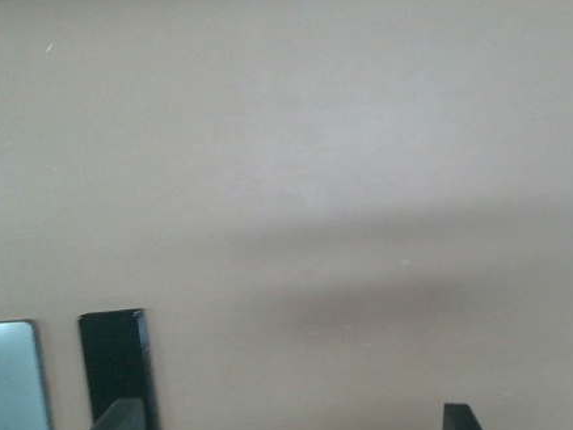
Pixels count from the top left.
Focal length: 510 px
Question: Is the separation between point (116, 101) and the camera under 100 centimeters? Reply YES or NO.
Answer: YES

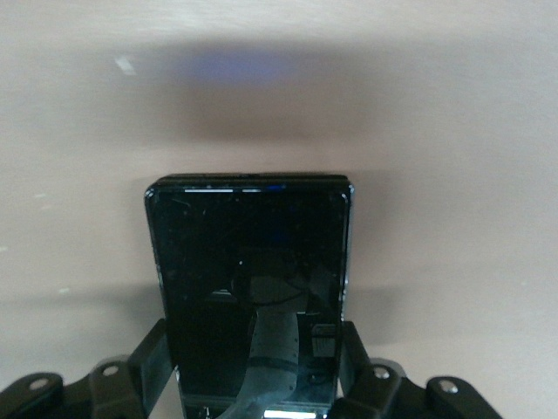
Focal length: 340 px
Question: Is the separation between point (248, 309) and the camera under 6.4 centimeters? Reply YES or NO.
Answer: NO

